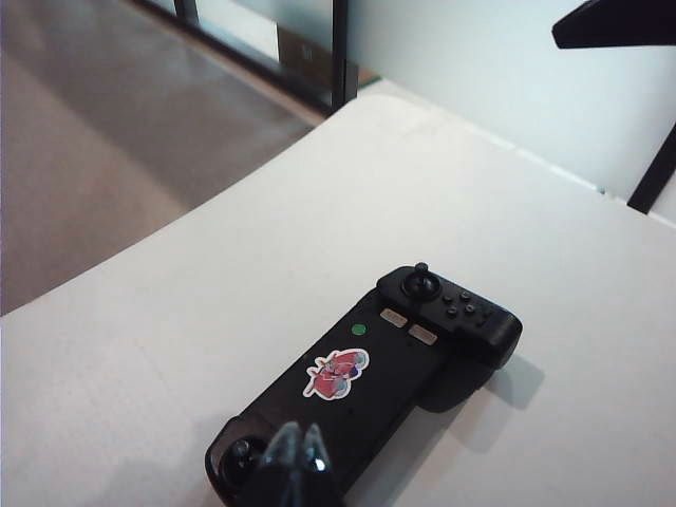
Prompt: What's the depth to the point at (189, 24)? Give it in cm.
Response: It's roughly 254.3 cm from the lens.

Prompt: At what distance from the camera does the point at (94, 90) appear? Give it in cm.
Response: The depth is 215.6 cm.

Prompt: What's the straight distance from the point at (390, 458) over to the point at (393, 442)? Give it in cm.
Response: My estimate is 1.1 cm.

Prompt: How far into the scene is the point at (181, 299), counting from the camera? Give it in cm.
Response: Approximately 39.8 cm.

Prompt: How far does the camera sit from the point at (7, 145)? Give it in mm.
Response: The depth is 1869 mm.

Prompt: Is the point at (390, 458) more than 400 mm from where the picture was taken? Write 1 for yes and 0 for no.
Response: 0

